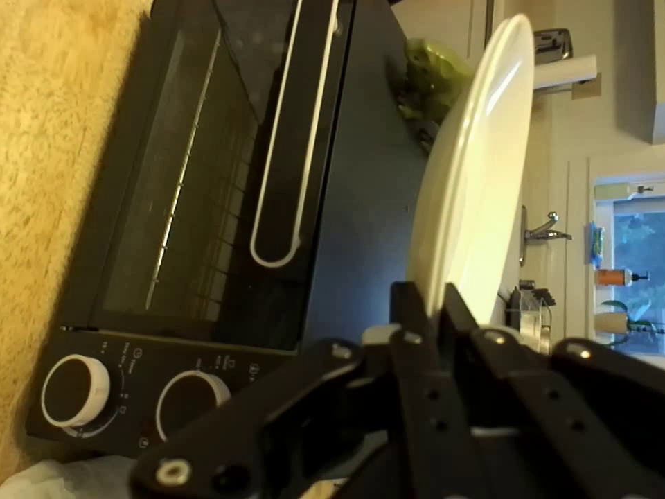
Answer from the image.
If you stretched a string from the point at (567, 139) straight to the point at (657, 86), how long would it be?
43.7 cm
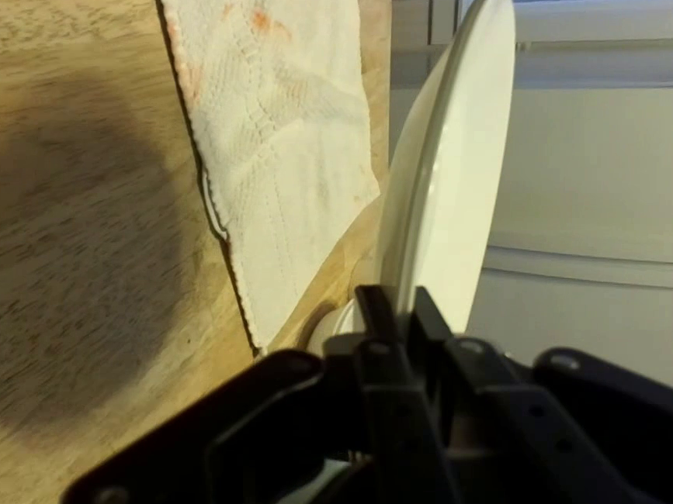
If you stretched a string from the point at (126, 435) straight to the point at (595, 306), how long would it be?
138.8 cm
